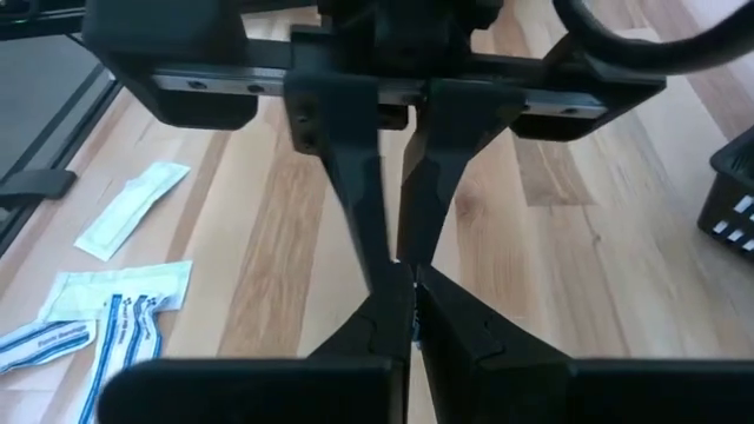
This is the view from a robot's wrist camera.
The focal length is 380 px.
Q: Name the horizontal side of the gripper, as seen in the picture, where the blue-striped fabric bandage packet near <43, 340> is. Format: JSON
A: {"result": "left"}
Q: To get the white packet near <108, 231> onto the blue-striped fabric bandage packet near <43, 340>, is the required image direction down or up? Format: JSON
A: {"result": "down"}
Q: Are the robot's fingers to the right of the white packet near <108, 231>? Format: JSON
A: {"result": true}
